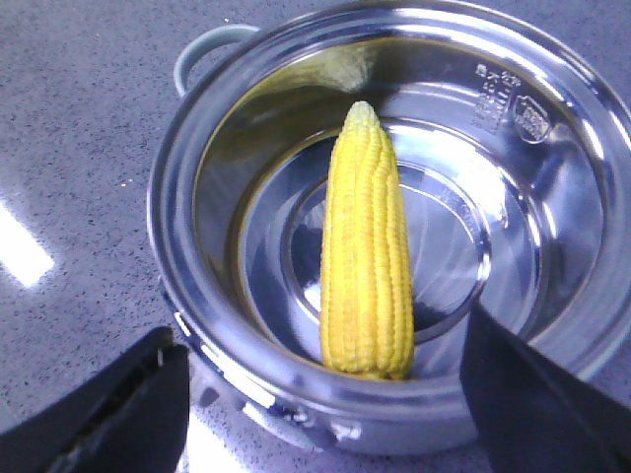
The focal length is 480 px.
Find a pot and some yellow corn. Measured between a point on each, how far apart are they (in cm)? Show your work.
Pot: pixel (509, 132), depth ≈ 29.3 cm
Yellow corn: pixel (367, 322), depth ≈ 21.7 cm
Difference across the image ≈ 13.6 cm
Depth difference = 29.3 − 21.7 = 7.6 cm
Straight-line distance = √(difference across the image² + depth difference²) = √(13.6² + 7.6²) = 15.6 cm
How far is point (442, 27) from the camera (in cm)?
27.4
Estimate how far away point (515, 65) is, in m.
0.266
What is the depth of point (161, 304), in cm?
35.5
